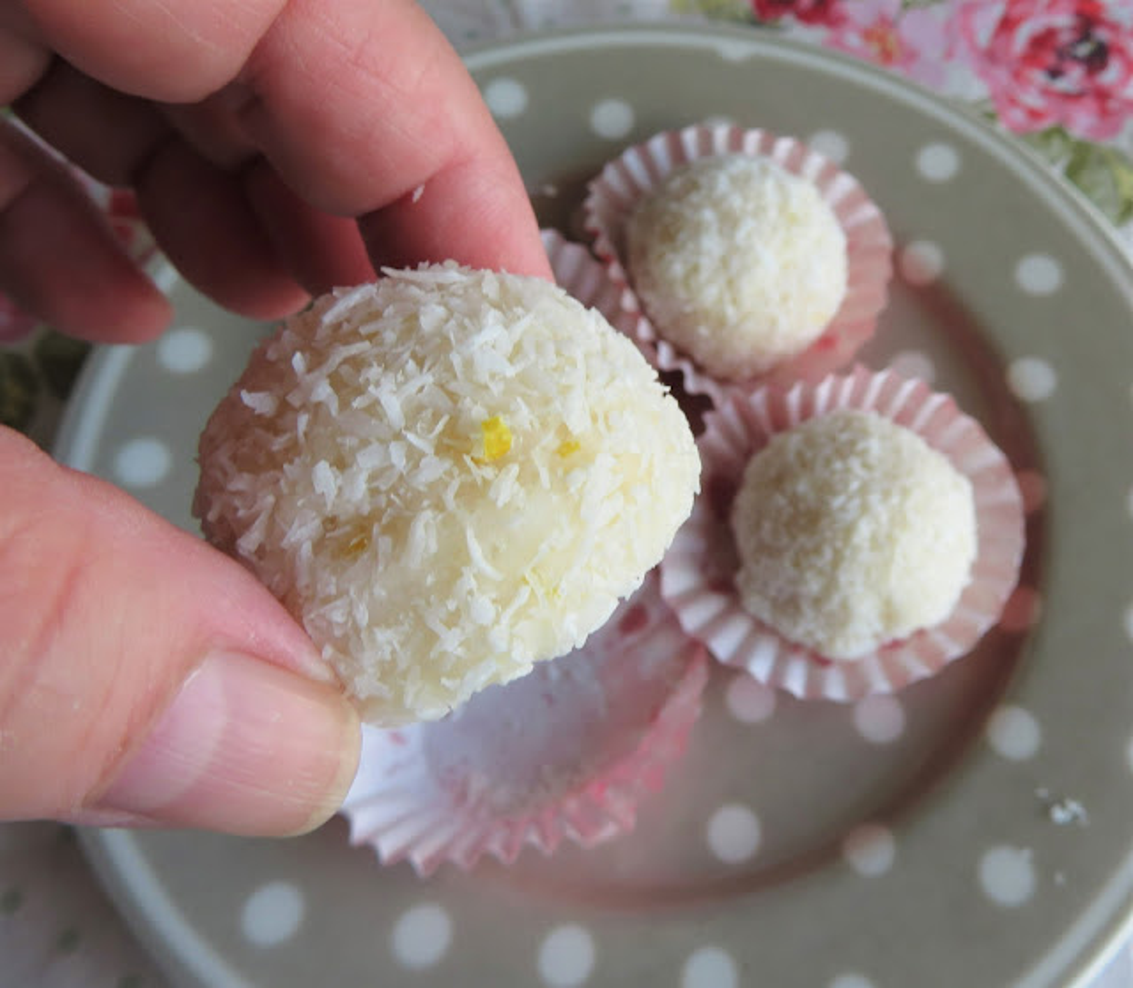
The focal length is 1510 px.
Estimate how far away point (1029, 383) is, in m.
0.173
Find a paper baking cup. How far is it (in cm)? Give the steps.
Position in the image: (717, 551)
Edge pixels: (664, 594), (1015, 480)
Apparent size = sqrt((1015 - 664)^2 + (594 - 480)^2) = 369 px
True size: about 4.1 cm
Depth = focal length * true size / apparent size = 1510 * 4.1 / 369 = 16.8 cm
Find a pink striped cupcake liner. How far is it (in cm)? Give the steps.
Position in the image: (537, 751)
Edge pixels: (356, 843), (707, 663)
Apparent size = sqrt((707 - 356)^2 + (843 - 663)^2) = 394 px
True size: about 4.1 cm
Depth = focal length * true size / apparent size = 1510 * 4.1 / 394 = 15.7 cm
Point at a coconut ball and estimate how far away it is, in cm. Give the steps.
Position in the image: (447, 478)
Edge pixels: (195, 510), (694, 447)
Apparent size = sqrt((694 - 195)^2 + (510 - 447)^2) = 503 px
True size: about 3.7 cm
Depth = focal length * true size / apparent size = 1510 * 3.7 / 503 = 11.1 cm
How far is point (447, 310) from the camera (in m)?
0.114
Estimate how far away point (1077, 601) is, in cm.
16.1
